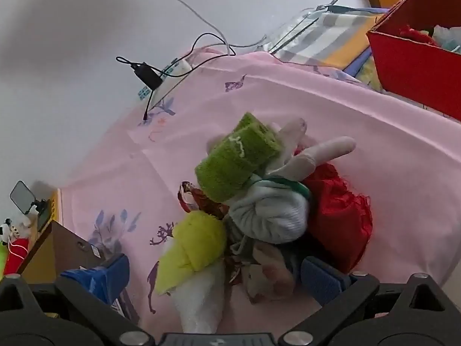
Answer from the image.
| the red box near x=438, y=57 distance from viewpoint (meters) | 0.279 |
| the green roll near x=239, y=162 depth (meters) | 0.215 |
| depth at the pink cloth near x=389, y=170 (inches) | 9.7 |
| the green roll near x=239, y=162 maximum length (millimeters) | 77 |
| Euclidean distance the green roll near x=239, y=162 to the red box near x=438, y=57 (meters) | 0.356 |
